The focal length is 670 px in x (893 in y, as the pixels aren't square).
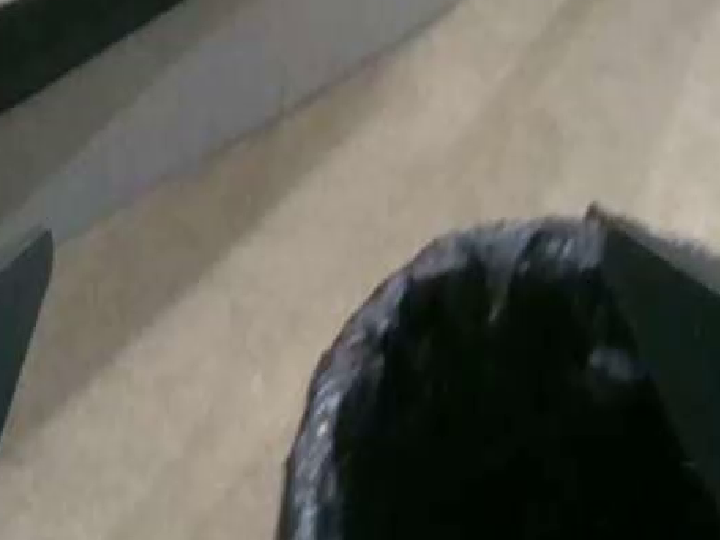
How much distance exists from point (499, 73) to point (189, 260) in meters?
0.489

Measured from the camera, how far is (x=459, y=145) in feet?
2.622

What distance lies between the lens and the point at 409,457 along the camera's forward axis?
0.279m

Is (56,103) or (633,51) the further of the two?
(633,51)

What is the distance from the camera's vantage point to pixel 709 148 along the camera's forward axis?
0.878 m

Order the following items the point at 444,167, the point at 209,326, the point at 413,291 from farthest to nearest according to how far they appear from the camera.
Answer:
the point at 444,167, the point at 209,326, the point at 413,291

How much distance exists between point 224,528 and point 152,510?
0.174 ft

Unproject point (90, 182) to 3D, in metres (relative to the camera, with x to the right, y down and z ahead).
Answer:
(-0.239, -0.058, 0.568)

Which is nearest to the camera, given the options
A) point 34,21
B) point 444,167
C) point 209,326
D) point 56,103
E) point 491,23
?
point 34,21

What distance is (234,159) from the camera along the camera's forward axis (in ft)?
2.341

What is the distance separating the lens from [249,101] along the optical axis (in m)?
0.704

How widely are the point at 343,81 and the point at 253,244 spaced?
263 millimetres

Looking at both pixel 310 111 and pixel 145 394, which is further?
pixel 310 111

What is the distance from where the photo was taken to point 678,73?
983 mm

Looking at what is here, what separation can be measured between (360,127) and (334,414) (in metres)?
0.600

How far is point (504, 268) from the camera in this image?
10.67 inches

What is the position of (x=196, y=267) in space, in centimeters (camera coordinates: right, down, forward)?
(-15.4, -0.2, 61.5)

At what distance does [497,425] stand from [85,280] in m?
0.415

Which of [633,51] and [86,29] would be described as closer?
[86,29]

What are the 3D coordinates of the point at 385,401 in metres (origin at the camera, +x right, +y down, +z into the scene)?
(0.009, 0.036, 0.252)

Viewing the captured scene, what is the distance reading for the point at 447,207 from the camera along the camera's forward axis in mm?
730

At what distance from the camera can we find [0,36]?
0.372 m

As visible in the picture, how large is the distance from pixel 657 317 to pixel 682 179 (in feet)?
2.560
